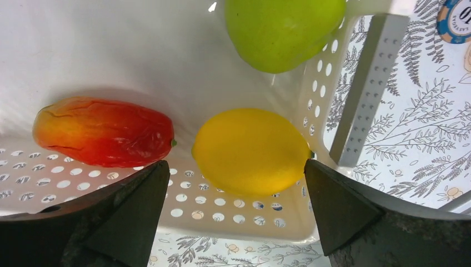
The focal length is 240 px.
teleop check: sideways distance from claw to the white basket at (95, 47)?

Left 11.1cm.

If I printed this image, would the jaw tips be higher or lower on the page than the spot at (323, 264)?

Higher.

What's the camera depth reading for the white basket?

Roughly 18.7cm.

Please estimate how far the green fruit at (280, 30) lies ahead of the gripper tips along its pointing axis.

Roughly 4.1cm.

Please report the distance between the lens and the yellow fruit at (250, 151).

Roughly 15.6cm.

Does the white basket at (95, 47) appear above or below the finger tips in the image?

Above.

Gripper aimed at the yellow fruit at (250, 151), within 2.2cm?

Yes.

